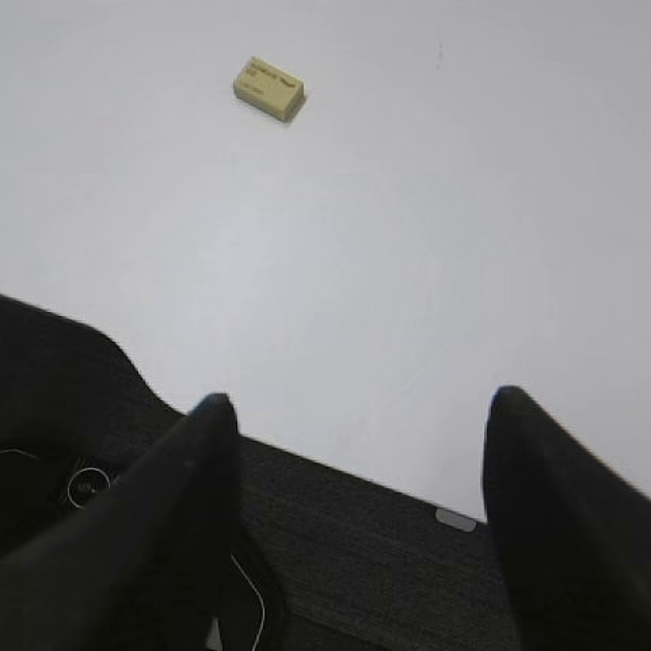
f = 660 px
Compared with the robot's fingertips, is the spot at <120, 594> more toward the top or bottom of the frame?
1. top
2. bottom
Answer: 2.
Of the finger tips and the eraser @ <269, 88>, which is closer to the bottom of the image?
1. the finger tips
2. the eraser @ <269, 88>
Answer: 1.
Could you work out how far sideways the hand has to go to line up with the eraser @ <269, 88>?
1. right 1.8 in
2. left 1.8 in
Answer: 2.
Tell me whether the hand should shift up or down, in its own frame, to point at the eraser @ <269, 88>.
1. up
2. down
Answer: 1.
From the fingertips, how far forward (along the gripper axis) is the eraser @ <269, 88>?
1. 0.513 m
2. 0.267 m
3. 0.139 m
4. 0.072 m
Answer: 2.
